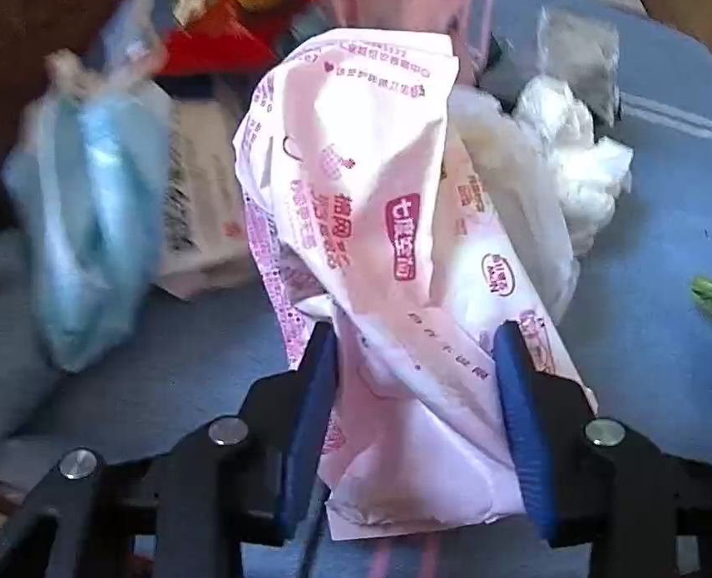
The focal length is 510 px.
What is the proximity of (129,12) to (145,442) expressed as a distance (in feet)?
0.54

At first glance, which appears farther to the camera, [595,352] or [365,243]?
[595,352]

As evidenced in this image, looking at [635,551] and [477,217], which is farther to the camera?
[477,217]

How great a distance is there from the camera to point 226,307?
0.610 feet

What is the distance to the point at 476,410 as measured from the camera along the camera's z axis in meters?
0.11

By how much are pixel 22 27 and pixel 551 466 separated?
184mm

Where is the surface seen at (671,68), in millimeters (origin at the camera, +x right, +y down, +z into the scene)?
(230, -156, 296)

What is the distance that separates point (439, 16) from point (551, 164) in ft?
0.27

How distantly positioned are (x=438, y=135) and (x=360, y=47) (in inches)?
1.27

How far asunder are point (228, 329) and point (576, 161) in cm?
15.3

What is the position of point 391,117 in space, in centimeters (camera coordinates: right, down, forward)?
(0.8, -4.0, 11.5)

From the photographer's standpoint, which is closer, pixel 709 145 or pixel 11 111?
pixel 11 111

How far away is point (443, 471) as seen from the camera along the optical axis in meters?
0.12

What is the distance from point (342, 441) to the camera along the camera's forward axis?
0.398 ft

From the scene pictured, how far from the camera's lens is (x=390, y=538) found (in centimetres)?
14.9

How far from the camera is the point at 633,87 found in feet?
0.92

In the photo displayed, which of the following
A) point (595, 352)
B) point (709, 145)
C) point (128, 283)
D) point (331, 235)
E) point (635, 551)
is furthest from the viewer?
point (709, 145)

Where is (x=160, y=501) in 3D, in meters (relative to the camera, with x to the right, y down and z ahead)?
(-0.028, 0.031, 0.064)

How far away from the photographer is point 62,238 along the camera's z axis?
130mm

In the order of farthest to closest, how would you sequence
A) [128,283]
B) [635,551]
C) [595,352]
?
[595,352]
[128,283]
[635,551]

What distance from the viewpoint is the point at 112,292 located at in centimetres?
14.5

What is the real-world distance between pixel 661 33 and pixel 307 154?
1.182 ft

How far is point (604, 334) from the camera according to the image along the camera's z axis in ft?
0.65
